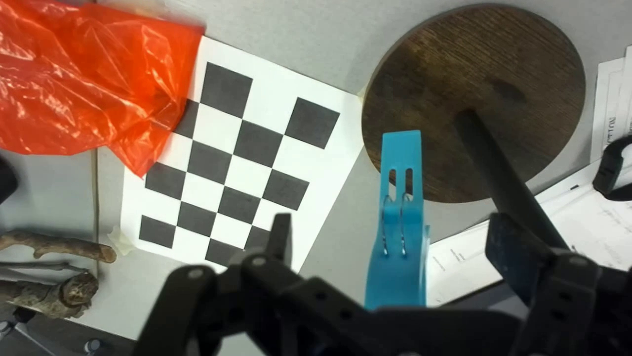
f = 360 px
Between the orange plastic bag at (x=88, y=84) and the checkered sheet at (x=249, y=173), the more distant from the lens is the checkered sheet.
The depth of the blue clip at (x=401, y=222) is 18.0 cm.
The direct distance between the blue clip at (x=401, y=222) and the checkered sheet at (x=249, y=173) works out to 21.6 cm.
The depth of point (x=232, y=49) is 29.5 cm.
